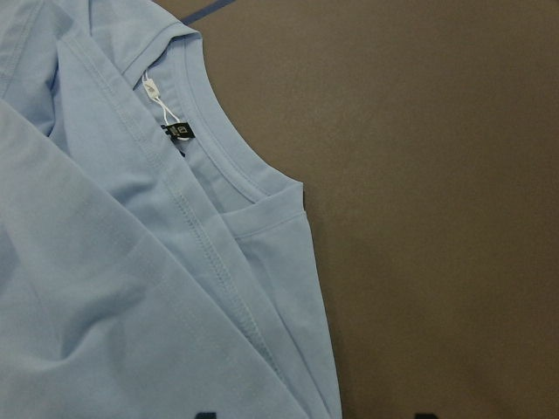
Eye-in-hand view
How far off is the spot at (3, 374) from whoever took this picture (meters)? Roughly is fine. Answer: 0.22 meters.
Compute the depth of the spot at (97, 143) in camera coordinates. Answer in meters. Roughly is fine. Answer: 0.28 meters.
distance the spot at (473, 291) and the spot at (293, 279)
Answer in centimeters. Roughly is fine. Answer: 9 centimeters.
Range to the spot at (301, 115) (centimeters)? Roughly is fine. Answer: 26 centimeters.
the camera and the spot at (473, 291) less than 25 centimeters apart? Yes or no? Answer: Yes.
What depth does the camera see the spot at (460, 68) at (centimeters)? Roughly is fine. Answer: 25 centimeters.
